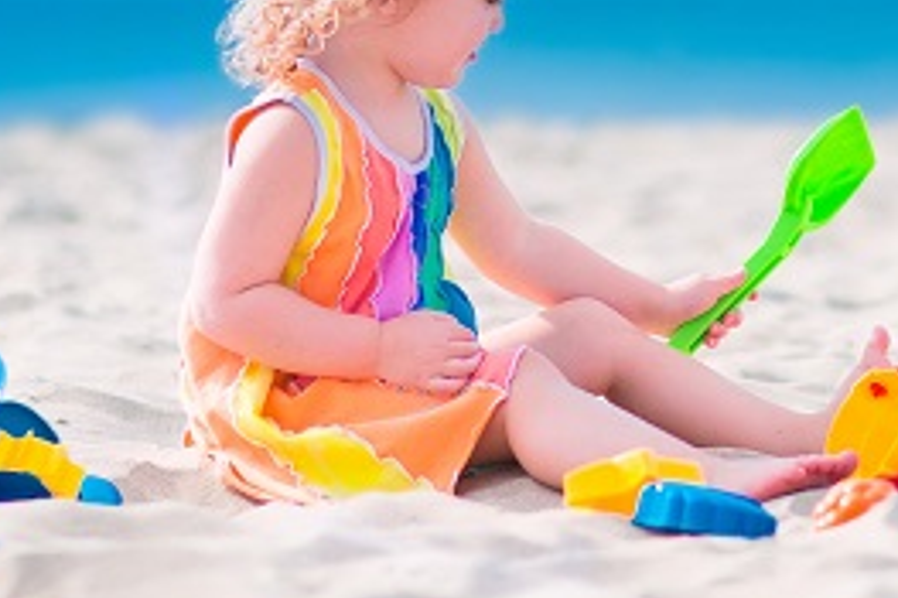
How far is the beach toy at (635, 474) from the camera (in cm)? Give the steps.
Endpoints: (564, 502), (697, 464)
Physical size ≈ 18.8 cm
Size in the image = sqrt((697 - 564)^2 + (502 - 464)^2) = 138 px
Focal length ≈ 2320 px
Distance = focal length * physical size / size in the image = 2320 * 18.8 / 138 = 316.1 cm
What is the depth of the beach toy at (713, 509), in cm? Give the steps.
Endpoints: (634, 508), (778, 521)
Physical size ≈ 18.5 cm
Size in the image = sqrt((778 - 634)^2 + (521 - 508)^2) = 145 px
Distance = focal length * physical size / size in the image = 2320 * 18.5 / 145 = 296.0 cm
